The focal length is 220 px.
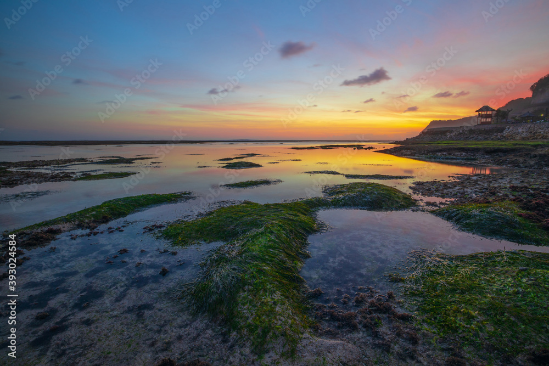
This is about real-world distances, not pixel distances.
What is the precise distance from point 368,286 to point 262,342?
3.12 m

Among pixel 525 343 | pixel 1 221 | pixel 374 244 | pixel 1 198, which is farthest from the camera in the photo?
pixel 1 198

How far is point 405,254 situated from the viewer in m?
7.14

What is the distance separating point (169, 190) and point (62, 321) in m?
13.8

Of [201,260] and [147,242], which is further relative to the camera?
[147,242]

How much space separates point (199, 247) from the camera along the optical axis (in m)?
8.15

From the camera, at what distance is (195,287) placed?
5.61 metres

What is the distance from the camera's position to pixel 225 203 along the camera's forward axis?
45.8ft

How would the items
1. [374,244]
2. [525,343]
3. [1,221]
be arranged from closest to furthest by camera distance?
[525,343]
[374,244]
[1,221]

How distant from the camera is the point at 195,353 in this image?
387 cm

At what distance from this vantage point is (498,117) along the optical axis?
6725 centimetres

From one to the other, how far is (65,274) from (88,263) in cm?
64

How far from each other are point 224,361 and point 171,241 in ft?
19.5

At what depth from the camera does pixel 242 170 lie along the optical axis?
94.7 feet

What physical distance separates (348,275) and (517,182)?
1870 cm

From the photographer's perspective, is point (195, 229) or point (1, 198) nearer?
point (195, 229)

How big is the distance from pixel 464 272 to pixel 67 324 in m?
9.28

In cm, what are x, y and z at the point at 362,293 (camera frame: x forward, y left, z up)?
(530, -213, -267)

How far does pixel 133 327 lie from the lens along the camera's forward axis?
449 centimetres

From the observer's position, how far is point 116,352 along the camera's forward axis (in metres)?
3.92

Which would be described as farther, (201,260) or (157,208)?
(157,208)

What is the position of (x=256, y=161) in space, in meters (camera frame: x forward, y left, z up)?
(39.09, 3.28, 3.82)

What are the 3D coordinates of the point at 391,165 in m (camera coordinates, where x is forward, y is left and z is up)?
(31.55, -16.85, 2.45)
